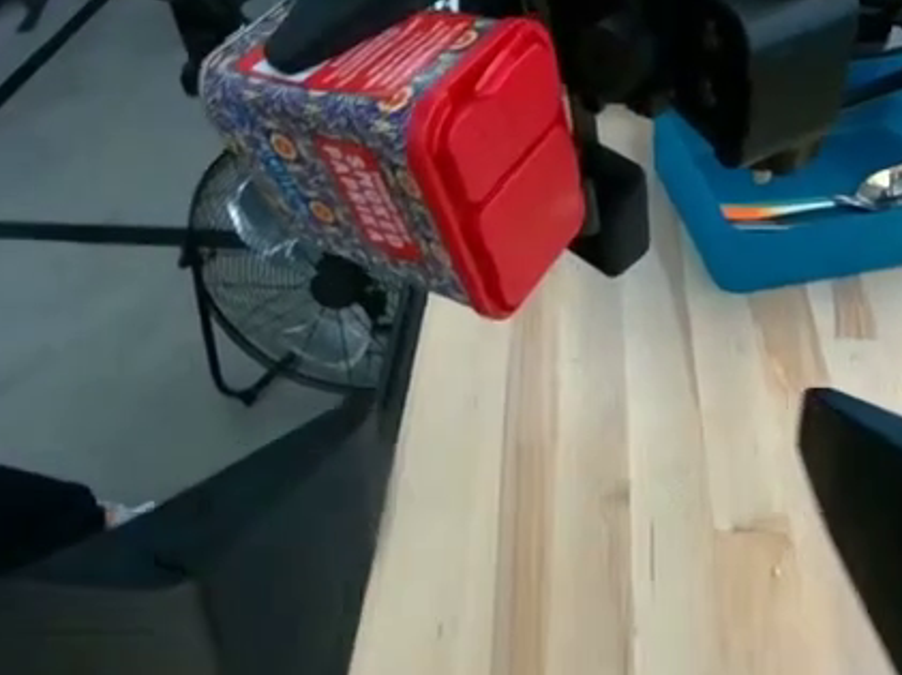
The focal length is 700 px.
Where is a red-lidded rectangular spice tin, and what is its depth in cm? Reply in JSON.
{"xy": [403, 144], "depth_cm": 14.4}
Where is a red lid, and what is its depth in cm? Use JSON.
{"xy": [493, 153], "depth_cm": 15.6}
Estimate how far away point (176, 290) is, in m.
1.646
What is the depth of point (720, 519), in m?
0.394
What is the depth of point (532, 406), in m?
0.446
